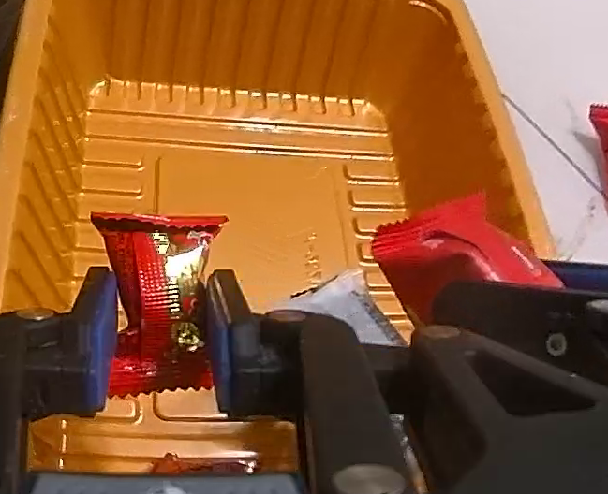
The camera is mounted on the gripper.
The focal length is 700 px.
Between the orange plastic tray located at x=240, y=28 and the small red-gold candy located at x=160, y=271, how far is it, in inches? Approximately 8.2 in.
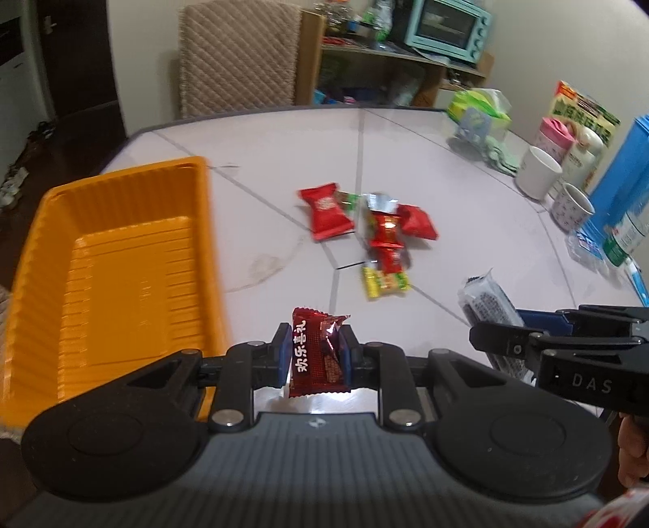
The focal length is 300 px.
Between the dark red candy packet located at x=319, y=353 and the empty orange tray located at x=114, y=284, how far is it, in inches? Approximately 9.9 in.
